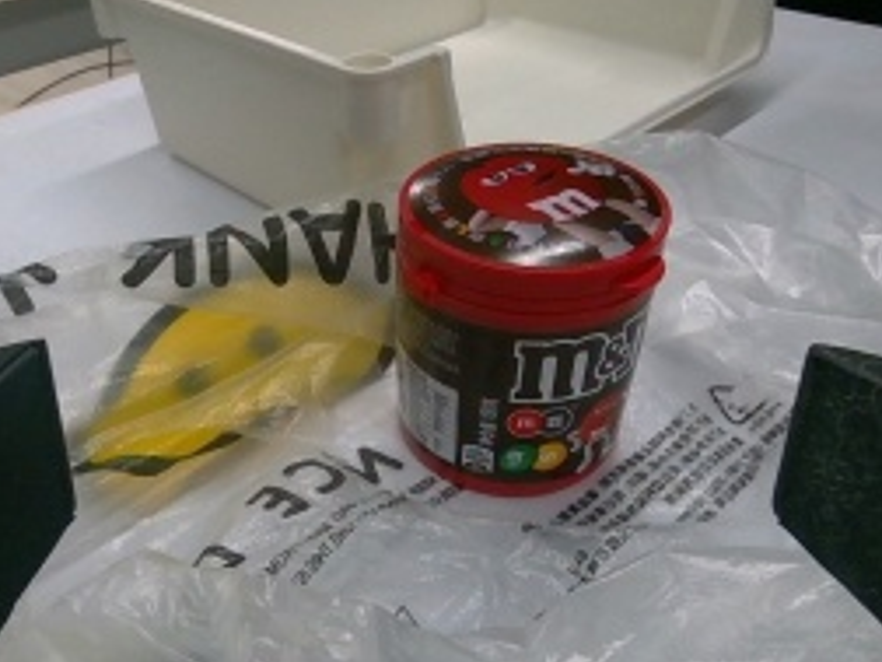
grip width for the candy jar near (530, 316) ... 6 centimeters
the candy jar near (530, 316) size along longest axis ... 9 centimeters
